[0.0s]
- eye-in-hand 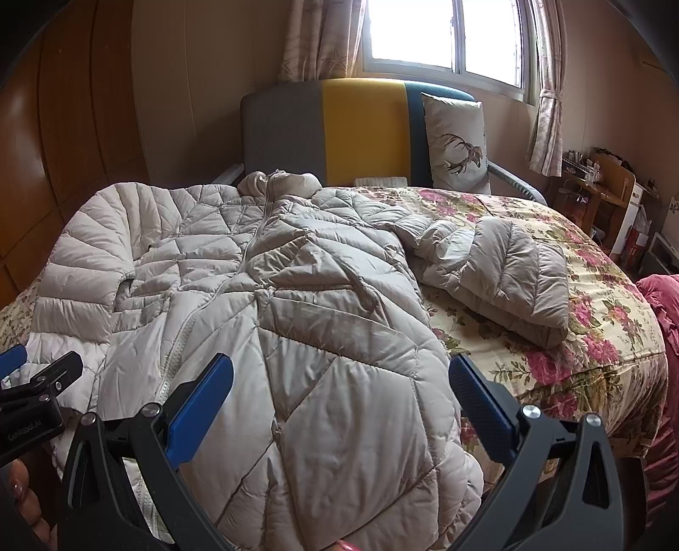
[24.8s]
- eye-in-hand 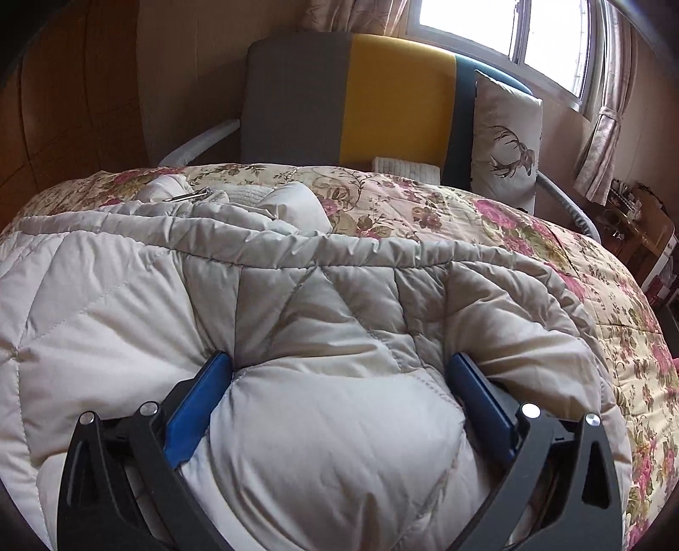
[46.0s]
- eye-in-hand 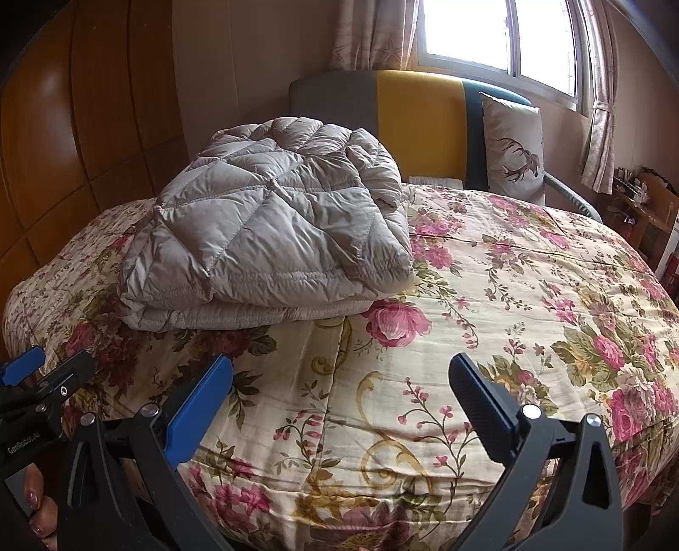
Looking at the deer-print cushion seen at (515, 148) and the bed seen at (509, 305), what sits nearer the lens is the bed.
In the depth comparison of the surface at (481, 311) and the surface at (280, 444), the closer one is the surface at (280, 444).
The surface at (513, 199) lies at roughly 44.6 cm from the camera.
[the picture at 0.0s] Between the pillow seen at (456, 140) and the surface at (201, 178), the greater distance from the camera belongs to the surface at (201, 178).
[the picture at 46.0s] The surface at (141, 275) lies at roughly 16.2 cm from the camera.
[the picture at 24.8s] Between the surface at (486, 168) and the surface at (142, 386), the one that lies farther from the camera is the surface at (486, 168).
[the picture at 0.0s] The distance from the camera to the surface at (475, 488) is 11.6 cm.
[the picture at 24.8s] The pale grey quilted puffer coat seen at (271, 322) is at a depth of 10.4 cm.
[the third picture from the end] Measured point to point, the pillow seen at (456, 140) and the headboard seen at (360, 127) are 41.2 cm apart.
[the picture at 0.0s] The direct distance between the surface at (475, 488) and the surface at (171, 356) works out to 25.4 cm.
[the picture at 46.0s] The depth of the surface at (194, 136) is 125.9 cm.
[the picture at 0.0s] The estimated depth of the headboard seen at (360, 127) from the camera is 96.8 cm.
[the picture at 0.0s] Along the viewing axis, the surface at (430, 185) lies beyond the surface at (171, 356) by 89.0 cm.
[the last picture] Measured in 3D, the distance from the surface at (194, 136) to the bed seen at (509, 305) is 176.2 cm.
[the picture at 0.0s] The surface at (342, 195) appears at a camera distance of 46.6 cm.
